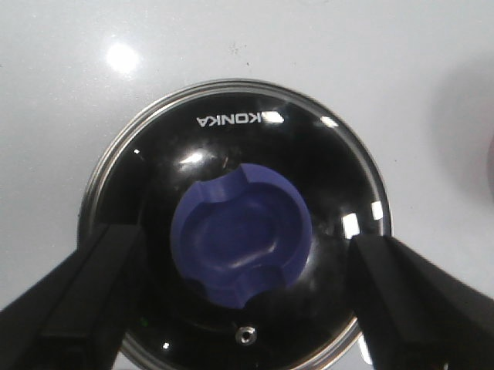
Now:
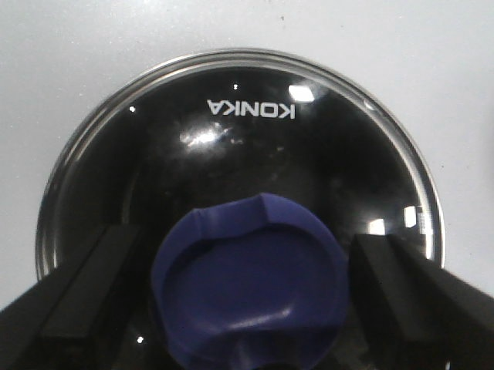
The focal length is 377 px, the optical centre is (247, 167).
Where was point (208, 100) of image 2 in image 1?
[196, 118]
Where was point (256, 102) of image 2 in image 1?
[232, 114]
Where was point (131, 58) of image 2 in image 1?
[131, 110]
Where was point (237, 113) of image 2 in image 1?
[219, 124]
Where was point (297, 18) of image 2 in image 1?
[258, 62]
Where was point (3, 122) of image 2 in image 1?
[31, 175]
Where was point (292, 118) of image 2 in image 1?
[259, 122]
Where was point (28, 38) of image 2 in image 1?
[48, 106]
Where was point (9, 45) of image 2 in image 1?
[32, 113]
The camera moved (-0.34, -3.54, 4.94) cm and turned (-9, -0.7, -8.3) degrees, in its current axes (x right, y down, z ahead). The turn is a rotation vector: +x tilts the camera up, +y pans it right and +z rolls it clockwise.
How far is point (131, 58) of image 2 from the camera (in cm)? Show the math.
In image 1: (131, 110)
Lens distortion: small
Corrected for the turn = (131, 110) rotated by (9, 0.7, 8.3) degrees = (146, 31)
Parallax in y = 31 - 58 = -27 px
Pixels from centre = 31 - 167 = -136 px
Depth = (focal length * move down - pixels from centre * move ahead) / parallax = (377 * (-3.54) - (-136) * 4.94) / (-27) = (-1334.58 - (-671.84)) / (-27) = -662.74 / (-27) = 24.5 cm
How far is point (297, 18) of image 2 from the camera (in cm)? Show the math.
In image 1: (258, 62)
Lens distortion: small
Corrected for the turn = (258, 62) rotated by (9, 0.7, 8.3) degrees = (284, -2)
Parallax in y = -2 - 18 = -20 px
Pixels from centre = -2 - 167 = -169 px
Depth = (focal length * move down - pixels from centre * move ahead) / parallax = (377 * (-3.54) - (-169) * 4.94) / (-20) = (-1334.58 - (-834.86)) / (-20) = -499.72 / (-20) = 25.0 cm
